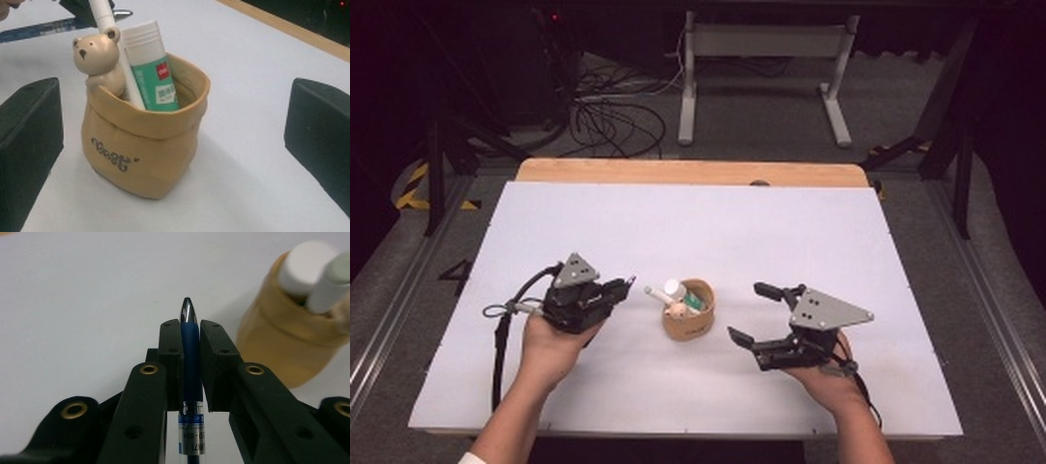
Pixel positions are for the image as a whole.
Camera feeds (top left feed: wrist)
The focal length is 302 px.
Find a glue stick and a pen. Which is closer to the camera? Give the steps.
Glue stick: pixel (149, 72), depth ≈ 19.6 cm
Pen: pixel (47, 29), depth ≈ 27.8 cm
Comparison: 19.6 < 27.8
Closer: glue stick
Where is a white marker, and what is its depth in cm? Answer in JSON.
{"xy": [98, 7], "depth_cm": 20.0}
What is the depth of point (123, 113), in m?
0.170
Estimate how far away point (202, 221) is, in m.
0.193
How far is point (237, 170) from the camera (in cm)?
22.9
